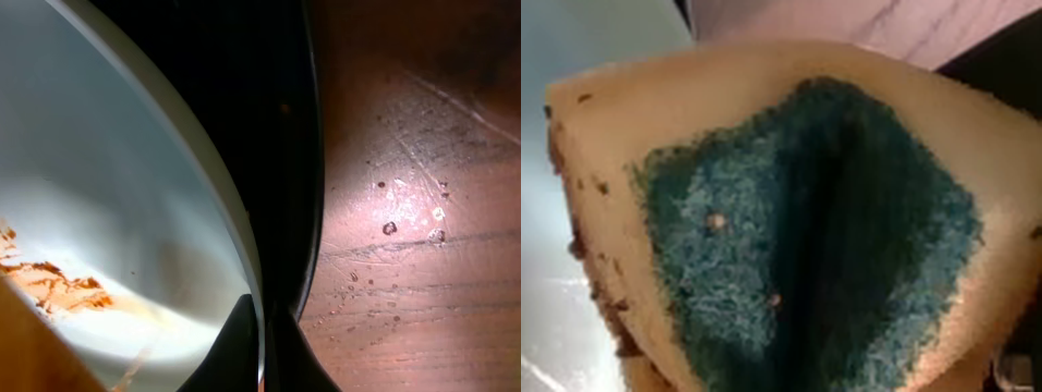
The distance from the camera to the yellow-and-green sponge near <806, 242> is 3.2in.
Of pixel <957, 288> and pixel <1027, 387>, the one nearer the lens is pixel <957, 288>.
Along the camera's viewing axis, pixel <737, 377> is 3.0in out.
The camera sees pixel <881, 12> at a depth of 9.0in.
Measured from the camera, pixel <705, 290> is 3.0in away.
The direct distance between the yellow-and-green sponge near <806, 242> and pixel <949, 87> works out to 1.0in.
